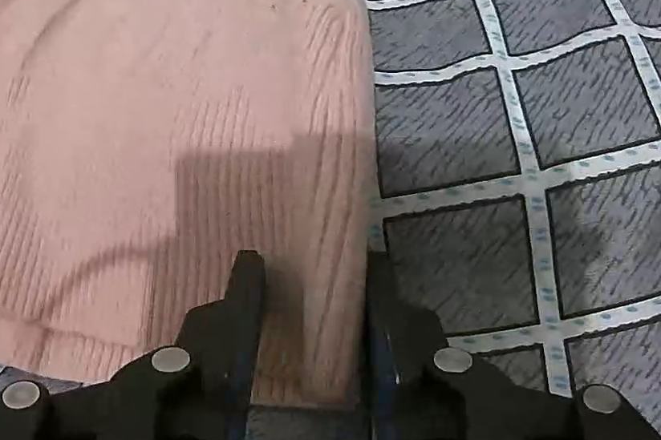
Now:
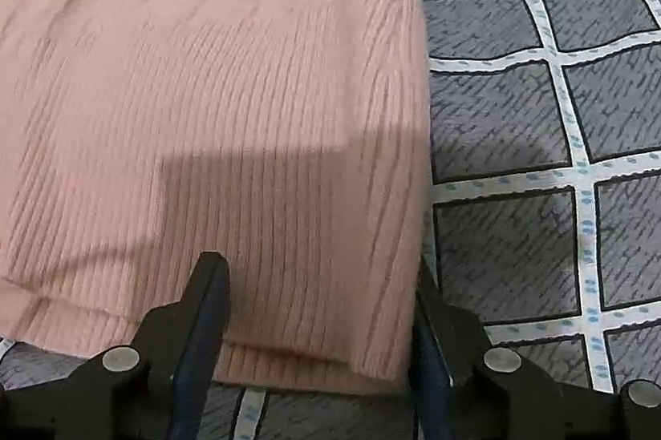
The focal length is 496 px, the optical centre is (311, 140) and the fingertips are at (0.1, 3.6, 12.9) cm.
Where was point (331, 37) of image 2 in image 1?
[277, 60]
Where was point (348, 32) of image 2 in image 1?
[293, 52]
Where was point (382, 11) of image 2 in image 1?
[323, 30]
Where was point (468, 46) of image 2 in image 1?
[416, 57]
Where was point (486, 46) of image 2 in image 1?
[434, 56]
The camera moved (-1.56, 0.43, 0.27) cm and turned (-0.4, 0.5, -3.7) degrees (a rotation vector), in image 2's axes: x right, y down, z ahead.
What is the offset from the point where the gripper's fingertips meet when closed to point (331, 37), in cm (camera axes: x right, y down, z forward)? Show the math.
In image 1: (277, 60)
Lens distortion: small
With the camera's turn undone = (277, 60) rotated by (0.4, -0.5, 3.7) degrees = (278, 54)
Disparity in x = 278 - 331 = -53 px
Pixels from centre = 278 - 311 = -33 px
Depth = (focal length * move right - pixels from centre * move ahead) / disparity = (496 * (-1.56) - (-33) * 0.27) / (-53) = (-773.76 - (-8.91)) / (-53) = -764.85 / (-53) = 14.4 cm
Right of the camera = (x - centre x) * depth / focal length = (331 - 311) * 14.4 / 496 = 0.6 cm
Down from the camera = (y - centre y) * depth / focal length = (37 - 140) * 14.4 / 496 = -3.0 cm
From the fingertips = (right, down, depth) - fingertips = (0.6, -3.0, 14.4) - (0.1, 3.6, 12.9) = (0.5, -6.6, 1.5) cm
Between the fingers? no
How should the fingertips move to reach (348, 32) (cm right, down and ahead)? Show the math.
In image 1: (293, 52)
Lens distortion: small
With the camera's turn undone = (293, 52) rotated by (0.4, -0.5, 3.7) degrees = (294, 47)
Disparity in x = 294 - 348 = -54 px
Pixels from centre = 294 - 311 = -17 px
Depth = (focal length * move right - pixels from centre * move ahead) / disparity = (496 * (-1.56) - (-17) * 0.27) / (-54) = (-773.76 - (-4.59)) / (-54) = -769.17 / (-54) = 14.2 cm
Right of the camera = (x - centre x) * depth / focal length = (348 - 311) * 14.2 / 496 = 1.1 cm
Down from the camera = (y - centre y) * depth / focal length = (32 - 140) * 14.2 / 496 = -3.1 cm
From the fingertips = (right, down, depth) - fingertips = (1.1, -3.1, 14.2) - (0.1, 3.6, 12.9) = (1.0, -6.7, 1.3) cm
Between the fingers? no
